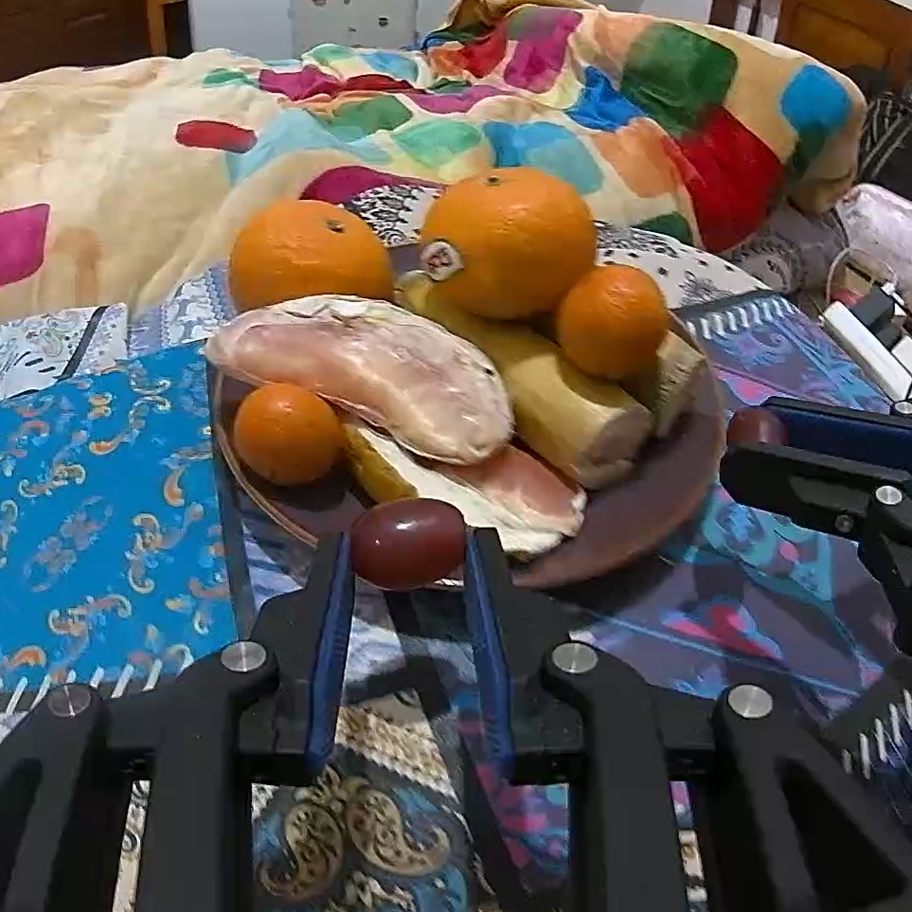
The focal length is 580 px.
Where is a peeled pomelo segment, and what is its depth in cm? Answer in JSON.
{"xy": [375, 359], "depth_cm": 18.6}
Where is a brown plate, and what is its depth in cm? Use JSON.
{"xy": [628, 517], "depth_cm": 17.3}
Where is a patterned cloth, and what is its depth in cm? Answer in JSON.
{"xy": [55, 188], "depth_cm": 43.2}
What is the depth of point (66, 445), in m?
0.21
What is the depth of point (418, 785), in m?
0.13
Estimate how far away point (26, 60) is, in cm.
173.6
